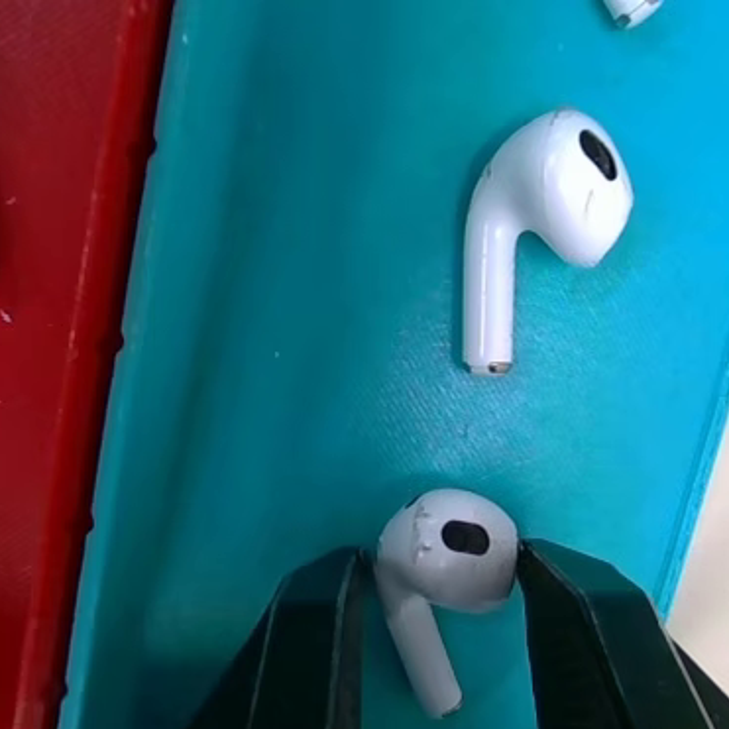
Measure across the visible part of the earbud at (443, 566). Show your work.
True size ≈ 2.5 cm
Endpoints: (401, 662), (476, 494)
Size in the image = √((476 - 401)² + (662 - 494)²) = 184 px
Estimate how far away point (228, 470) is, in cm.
10.4
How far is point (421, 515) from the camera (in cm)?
9.6
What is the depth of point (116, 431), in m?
0.078
